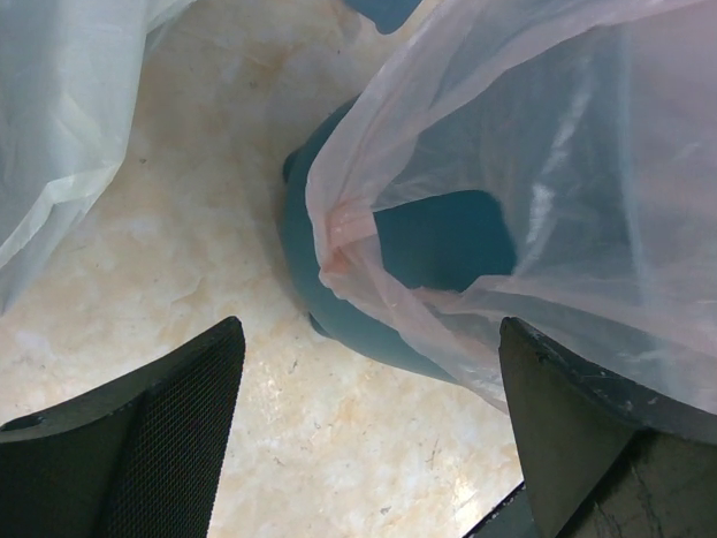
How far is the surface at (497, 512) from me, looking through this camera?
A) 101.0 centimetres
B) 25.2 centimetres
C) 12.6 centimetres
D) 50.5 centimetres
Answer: D
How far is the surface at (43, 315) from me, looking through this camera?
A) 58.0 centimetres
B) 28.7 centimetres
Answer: B
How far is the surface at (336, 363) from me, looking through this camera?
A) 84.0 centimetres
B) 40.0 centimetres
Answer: B
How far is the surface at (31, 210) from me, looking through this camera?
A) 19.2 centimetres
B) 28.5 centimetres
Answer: A
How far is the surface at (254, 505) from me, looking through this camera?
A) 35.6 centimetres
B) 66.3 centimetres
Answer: A
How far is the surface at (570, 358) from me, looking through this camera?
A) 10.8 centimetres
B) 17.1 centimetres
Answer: A
